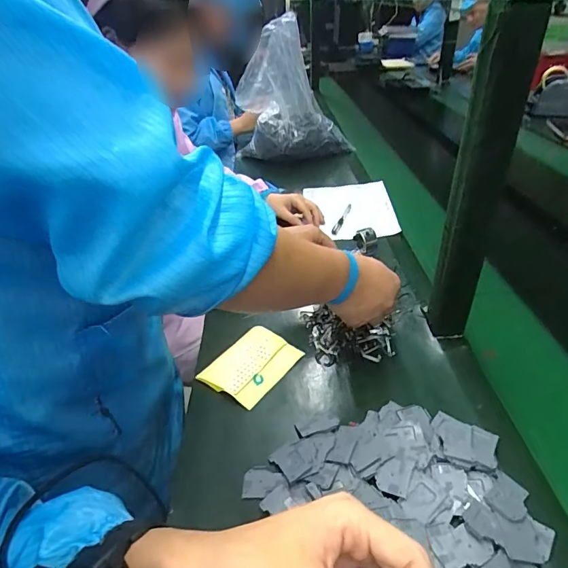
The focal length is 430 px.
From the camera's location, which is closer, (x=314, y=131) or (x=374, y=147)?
(x=314, y=131)

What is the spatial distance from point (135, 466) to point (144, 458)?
1.5 cm

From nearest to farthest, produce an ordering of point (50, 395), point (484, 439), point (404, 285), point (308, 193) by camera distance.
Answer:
point (50, 395) < point (484, 439) < point (404, 285) < point (308, 193)

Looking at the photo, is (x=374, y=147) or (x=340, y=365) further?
(x=374, y=147)

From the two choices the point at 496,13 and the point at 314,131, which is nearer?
the point at 496,13

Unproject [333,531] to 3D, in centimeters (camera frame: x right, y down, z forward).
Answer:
(2.6, 12.7, 21.8)

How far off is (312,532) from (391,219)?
3.440 feet

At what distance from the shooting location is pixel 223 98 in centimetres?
170.4

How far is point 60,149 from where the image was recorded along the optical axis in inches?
8.18

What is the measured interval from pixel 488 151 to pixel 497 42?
0.388ft

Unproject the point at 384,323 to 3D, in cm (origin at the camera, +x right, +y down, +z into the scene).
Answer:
(15.5, 6.1, 65.4)

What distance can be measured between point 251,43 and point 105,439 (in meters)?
2.064

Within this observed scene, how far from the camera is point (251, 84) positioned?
1.366m

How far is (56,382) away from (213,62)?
1958 mm

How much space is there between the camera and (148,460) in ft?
1.582

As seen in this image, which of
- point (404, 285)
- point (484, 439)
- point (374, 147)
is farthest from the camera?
point (374, 147)

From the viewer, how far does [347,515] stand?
221 millimetres

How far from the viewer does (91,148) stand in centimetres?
21.5

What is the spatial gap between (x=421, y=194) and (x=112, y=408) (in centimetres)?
152.6

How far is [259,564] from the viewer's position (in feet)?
0.701

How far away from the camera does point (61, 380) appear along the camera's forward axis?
368 millimetres

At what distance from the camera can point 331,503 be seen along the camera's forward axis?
0.231m

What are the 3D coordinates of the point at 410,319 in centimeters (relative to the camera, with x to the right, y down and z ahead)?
(20.2, 5.7, 67.9)
